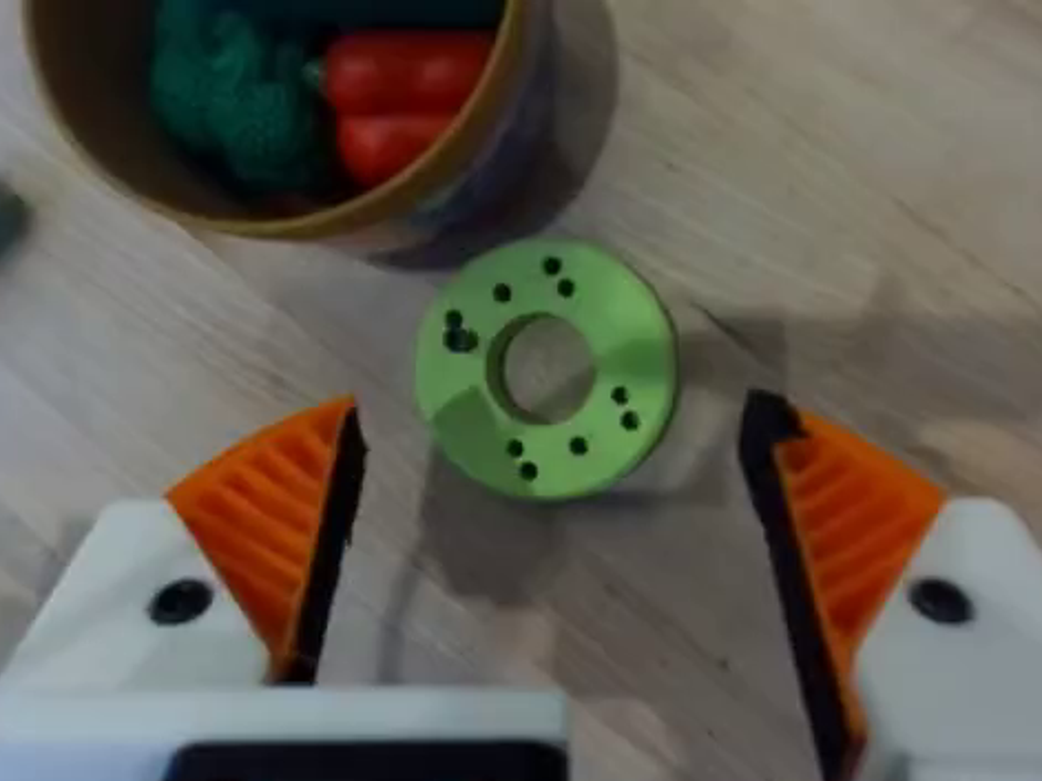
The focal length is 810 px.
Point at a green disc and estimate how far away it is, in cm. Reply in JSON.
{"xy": [534, 279], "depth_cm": 27.1}
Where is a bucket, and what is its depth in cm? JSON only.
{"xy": [85, 34], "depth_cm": 23.2}
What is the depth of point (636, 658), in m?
0.282
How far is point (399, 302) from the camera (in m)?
0.300
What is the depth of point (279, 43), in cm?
23.9
